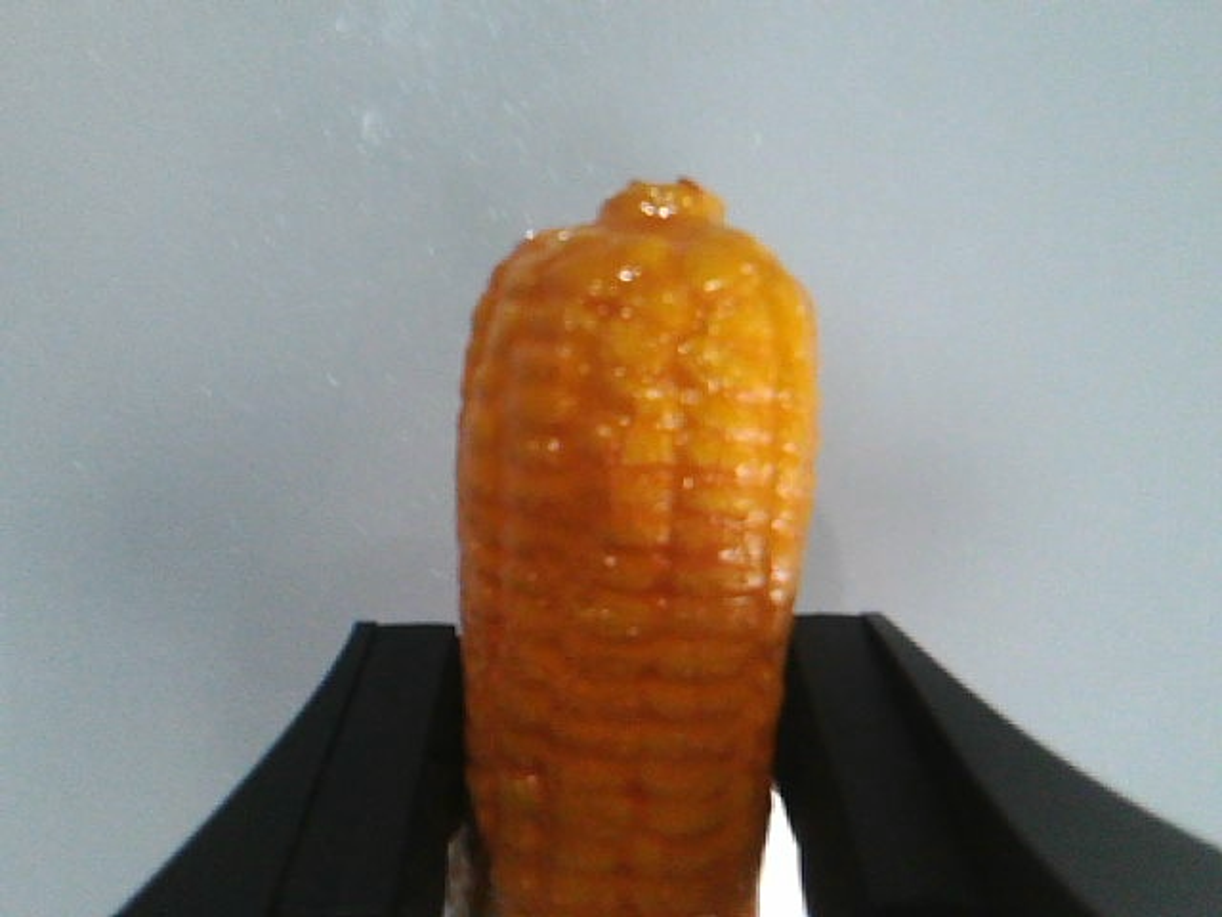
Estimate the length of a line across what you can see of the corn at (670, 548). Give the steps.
Real size ≈ 3.7 cm
Edges: (461, 548), (804, 548)
Size in pixels = 804 − 461 = 343 px
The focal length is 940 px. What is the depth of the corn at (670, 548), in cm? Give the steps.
Depth = focal length × real size / size in pixels = 940 × 3.7 / 343 = 10.1 cm
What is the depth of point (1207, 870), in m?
0.069
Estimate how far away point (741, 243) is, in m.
0.099
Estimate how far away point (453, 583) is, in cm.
16.8
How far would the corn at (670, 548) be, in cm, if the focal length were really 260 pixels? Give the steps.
Depth = focal length × real size / size in pixels = 260 × 3.7 / 343 = 2.8 cm
